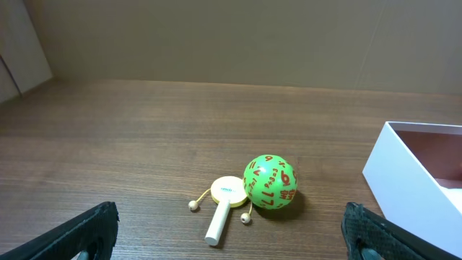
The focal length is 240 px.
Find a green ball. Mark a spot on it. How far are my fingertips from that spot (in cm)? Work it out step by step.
Where the fingertips would meet: at (229, 213), depth: about 9.5 cm
Green ball: at (270, 176), depth: about 26.2 cm
Ahead = object depth - fingertip depth = 26.2 - 9.5 = 16.7 cm
Right of the fingertips: about 4.4 cm
Down from the fingertips: about 1.8 cm
Distance = sqrt(ahead^2 + right^2 + down^2) = sqrt(16.7^2 + 4.4^2 + 1.8^2) = 17.4 cm
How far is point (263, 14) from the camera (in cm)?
52.5
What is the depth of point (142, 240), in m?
0.260
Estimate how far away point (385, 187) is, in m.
0.287
